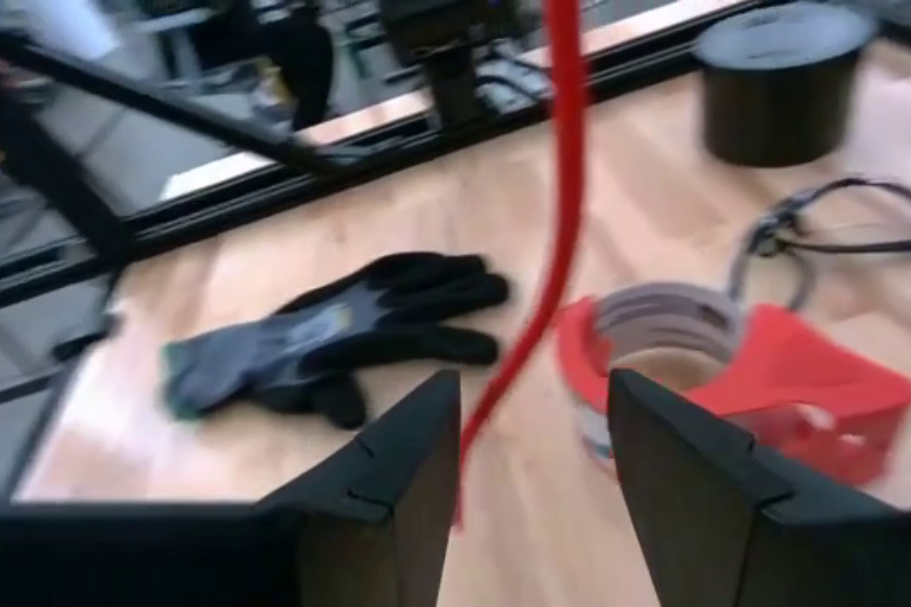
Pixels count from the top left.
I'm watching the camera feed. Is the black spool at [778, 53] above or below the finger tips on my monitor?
above

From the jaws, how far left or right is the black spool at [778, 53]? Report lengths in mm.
right by 182 mm

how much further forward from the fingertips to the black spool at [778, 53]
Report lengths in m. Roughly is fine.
around 0.29 m

